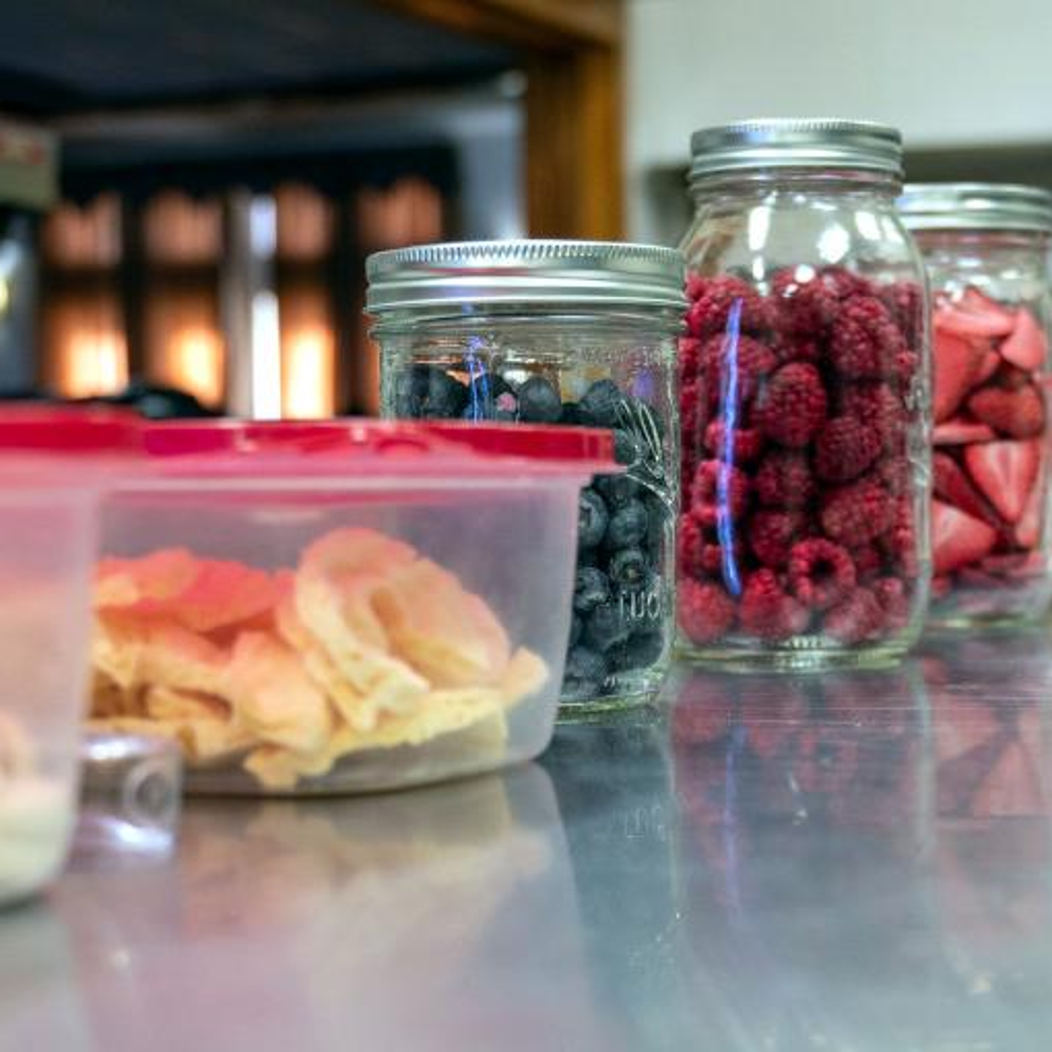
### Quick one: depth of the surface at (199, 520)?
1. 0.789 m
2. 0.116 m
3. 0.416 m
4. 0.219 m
1

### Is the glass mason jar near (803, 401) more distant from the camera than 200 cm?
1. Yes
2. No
2

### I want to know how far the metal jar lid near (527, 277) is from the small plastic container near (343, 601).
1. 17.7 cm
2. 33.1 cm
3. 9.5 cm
1

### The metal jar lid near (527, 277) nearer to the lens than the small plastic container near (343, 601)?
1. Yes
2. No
2

